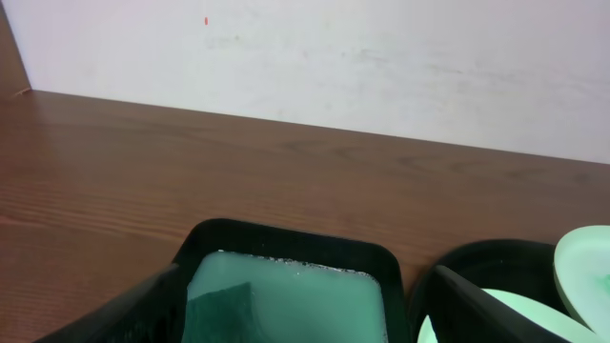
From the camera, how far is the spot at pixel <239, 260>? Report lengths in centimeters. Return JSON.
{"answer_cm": 29.6}
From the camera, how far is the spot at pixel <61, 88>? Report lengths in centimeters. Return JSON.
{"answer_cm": 57.8}
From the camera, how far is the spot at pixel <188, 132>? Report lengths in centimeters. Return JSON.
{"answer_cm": 51.6}
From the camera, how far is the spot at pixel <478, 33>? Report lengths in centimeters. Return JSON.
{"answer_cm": 50.6}
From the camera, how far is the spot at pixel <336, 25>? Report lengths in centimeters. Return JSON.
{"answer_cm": 50.5}
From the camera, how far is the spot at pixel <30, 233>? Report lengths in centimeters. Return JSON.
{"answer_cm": 29.9}
